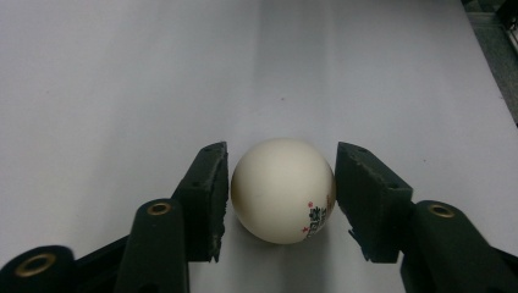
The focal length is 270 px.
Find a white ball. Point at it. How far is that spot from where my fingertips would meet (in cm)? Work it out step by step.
Where the fingertips would meet: at (281, 164), depth ≈ 11.4 cm
White ball: at (282, 178), depth ≈ 7.7 cm
Ahead = object depth − fingertip depth = 7.7 − 11.4 = -3.7 cm
Right of the fingertips ≈ -0.3 cm
Down from the fingertips ≈ 0.2 cm
Total distance = √(ahead² + right² + down²) = √((-3.7)² + (-0.3)² + 0.2²) = 3.7 cm
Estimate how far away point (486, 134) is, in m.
0.14
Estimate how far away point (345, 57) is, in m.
0.16
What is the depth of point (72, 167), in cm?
13.6
